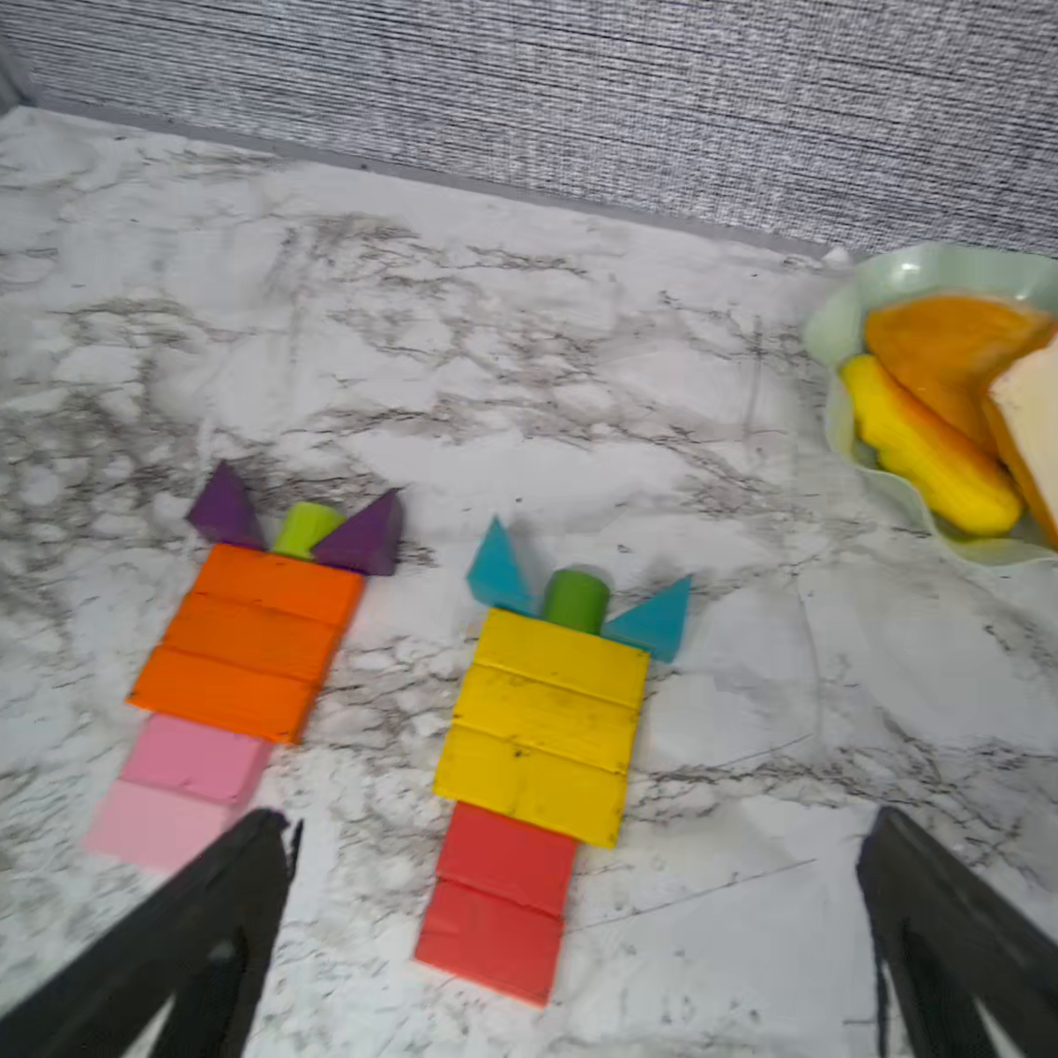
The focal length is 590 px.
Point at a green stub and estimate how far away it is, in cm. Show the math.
Location: (574, 596)
Opposite edges: (545, 591), (606, 608)
Size in the image = sqrt((606 - 545)^2 + (608 - 591)^2) = 63 px
Real size ≈ 3.6 cm
Distance from the camera = focal length * real size / size in the image = 590 * 3.6 / 63 = 33.7 cm
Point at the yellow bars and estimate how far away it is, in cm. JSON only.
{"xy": [547, 723], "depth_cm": 30.0}
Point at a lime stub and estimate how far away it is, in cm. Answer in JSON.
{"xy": [302, 531], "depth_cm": 35.1}
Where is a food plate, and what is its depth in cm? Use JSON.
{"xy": [937, 260], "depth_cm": 39.7}
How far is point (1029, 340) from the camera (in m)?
0.32
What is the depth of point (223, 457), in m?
0.40
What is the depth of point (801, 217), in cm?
46.3
